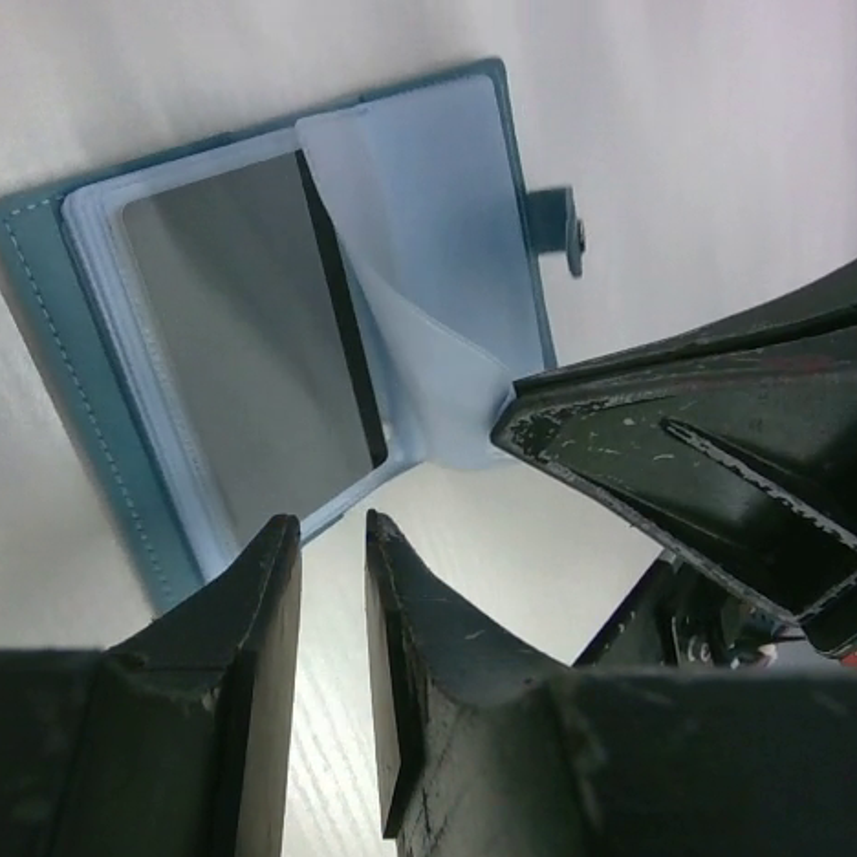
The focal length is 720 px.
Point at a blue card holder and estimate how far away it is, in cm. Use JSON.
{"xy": [282, 312], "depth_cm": 17.5}
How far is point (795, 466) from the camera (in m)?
0.153
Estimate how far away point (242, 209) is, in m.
0.166
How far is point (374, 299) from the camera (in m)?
0.180
